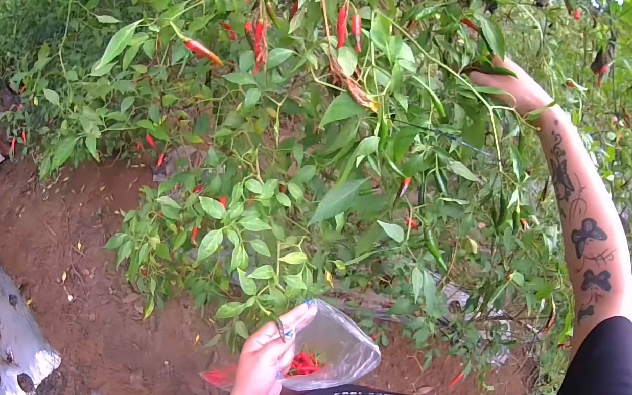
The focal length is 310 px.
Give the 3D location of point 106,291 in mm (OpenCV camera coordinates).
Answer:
(-1107, 464, 1329)

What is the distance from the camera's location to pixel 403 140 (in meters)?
0.30

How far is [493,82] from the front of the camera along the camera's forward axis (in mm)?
285

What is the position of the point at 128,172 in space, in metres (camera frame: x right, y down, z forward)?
(-1.162, -0.188, 1.706)

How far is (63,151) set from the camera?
1.297 feet

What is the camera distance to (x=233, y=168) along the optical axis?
0.50 metres

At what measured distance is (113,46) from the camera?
0.21 m

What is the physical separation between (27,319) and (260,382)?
5.324 feet

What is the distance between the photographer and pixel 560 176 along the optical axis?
26.2cm

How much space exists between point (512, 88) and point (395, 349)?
1.40 metres

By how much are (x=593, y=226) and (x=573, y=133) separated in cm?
9.7

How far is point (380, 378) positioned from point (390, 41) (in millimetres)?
1444

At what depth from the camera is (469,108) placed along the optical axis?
357mm

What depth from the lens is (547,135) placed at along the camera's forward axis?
10.46 inches

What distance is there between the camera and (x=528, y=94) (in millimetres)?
261

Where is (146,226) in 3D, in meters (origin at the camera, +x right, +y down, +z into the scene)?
(-0.289, 0.043, 0.480)
